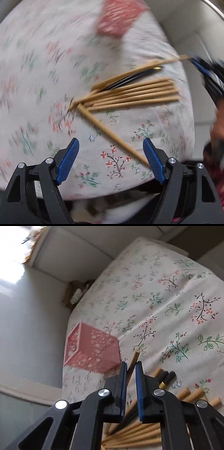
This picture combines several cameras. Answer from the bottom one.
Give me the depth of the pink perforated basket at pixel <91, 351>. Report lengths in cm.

~24.6 cm

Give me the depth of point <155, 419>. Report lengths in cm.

~6.1 cm

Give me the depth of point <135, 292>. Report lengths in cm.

~32.3 cm

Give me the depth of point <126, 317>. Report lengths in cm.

~32.0 cm

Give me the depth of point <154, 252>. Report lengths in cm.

~31.5 cm

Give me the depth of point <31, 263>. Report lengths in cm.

~81.7 cm

